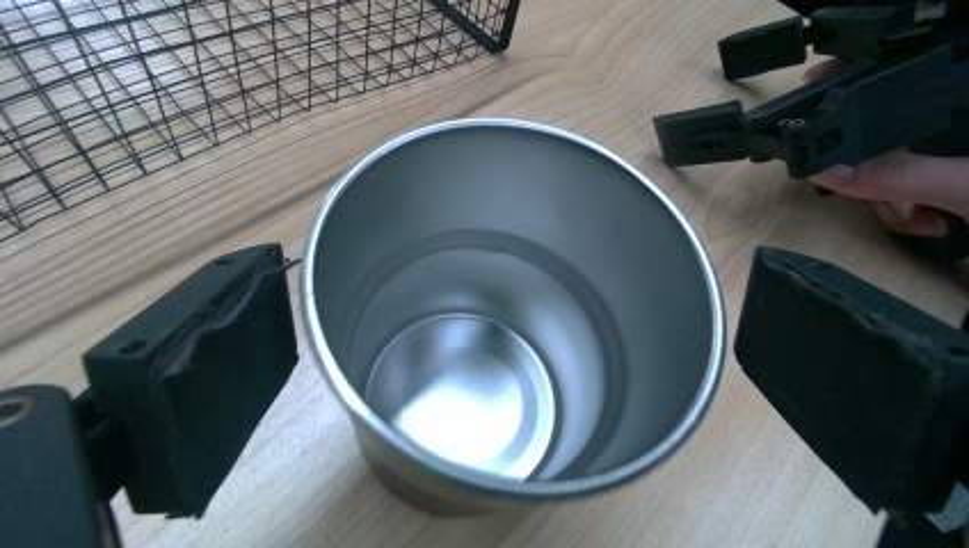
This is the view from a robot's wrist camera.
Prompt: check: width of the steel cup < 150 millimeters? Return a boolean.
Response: True

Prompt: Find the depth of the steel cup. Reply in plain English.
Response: The steel cup appears at a camera distance of 147 millimeters.

